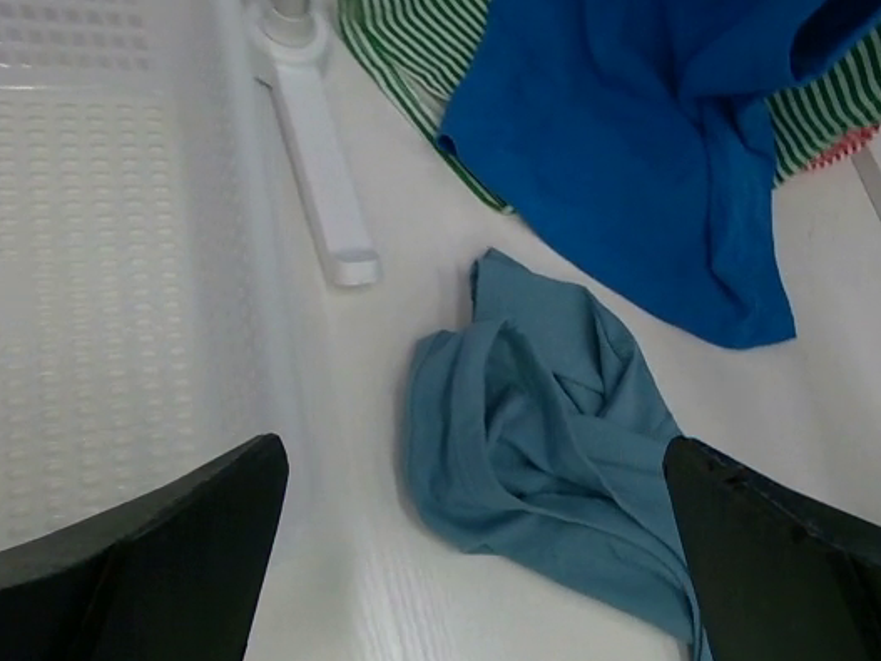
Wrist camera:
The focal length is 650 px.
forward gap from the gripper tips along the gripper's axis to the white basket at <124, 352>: 15.7 cm.
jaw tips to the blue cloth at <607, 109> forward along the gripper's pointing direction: 39.6 cm.
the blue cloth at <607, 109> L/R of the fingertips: Right.
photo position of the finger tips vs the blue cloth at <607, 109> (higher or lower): Lower.
